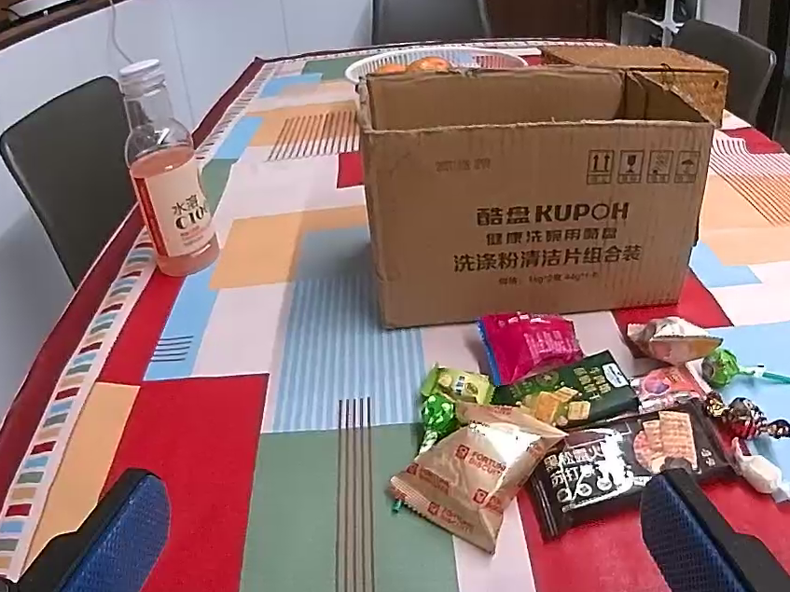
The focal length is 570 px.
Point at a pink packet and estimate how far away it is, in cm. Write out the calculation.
Location: (522, 343)
Opposite edges: (488, 353), (573, 325)
Apparent size = √((573 − 488)² + (353 − 325)²) = 89 px
Actual size ≈ 6.1 cm
Distance from the camera = focal length × actual size ÷ apparent size = 570 × 6.1 ÷ 89 = 39.1 cm
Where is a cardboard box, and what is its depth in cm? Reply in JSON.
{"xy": [522, 187], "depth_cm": 34.9}
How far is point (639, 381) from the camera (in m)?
0.34
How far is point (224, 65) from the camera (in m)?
2.02
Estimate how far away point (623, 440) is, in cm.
30.1
